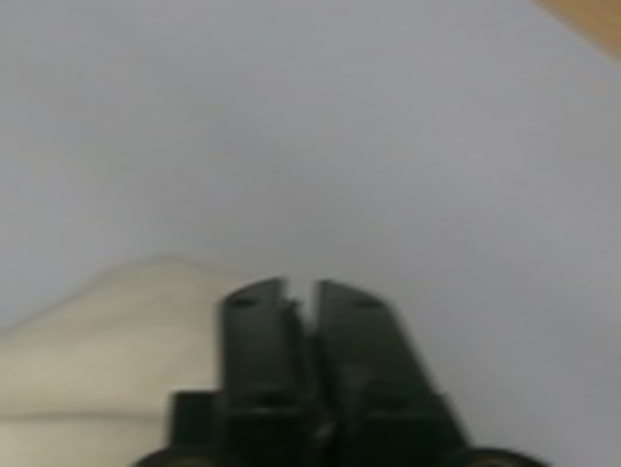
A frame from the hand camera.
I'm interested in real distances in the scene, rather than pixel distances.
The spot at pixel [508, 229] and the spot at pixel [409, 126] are 4.2 cm apart.
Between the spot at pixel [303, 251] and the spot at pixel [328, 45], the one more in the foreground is the spot at pixel [303, 251].
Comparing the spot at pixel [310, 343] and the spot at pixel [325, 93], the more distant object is the spot at pixel [325, 93].
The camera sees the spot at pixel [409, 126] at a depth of 24.1 cm.
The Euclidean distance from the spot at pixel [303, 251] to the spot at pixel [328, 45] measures 7.3 cm.
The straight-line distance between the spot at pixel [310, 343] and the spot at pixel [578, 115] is 16.9 cm.
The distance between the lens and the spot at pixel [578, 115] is 25.0 cm.
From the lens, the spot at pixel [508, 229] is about 22.7 cm away.
